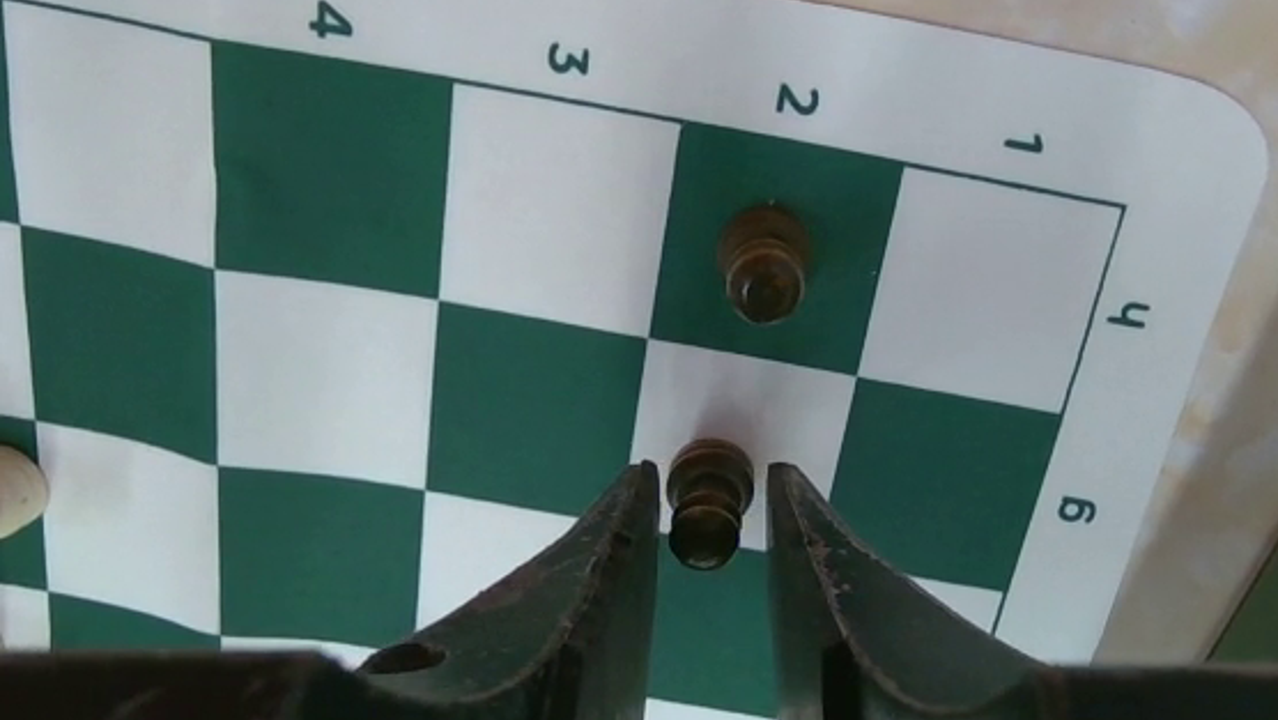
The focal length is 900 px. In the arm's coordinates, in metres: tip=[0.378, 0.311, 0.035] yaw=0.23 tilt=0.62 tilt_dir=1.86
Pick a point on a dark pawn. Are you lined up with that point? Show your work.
Dark pawn: pixel (706, 504)
Spot straight below the gripper: (712, 483)
Offset right in the image: about 0.000 m
Offset up in the image: about -0.002 m
Image right, in the arm's axes = (cos(yaw), sin(yaw)) = (cos(0.23), sin(0.23)) = (0.974, 0.228)
Image up, in the arm's axes = (-sin(yaw), cos(yaw)) = (-0.228, 0.974)
Move = offset right * image right + offset up * image up = 0.000 * (0.974, 0.228) + (-0.002) * (-0.228, 0.974) = (0.000, -0.002) m
Goal = tip + move = (0.378, 0.311) + (0.000, -0.002) = (0.378, 0.309) m
Length of the move = sqrt(0.000^2 + (-0.002)^2) = 0.002 m
Lined up (within 0.02 m)? 0.002 < 0.02, so yes
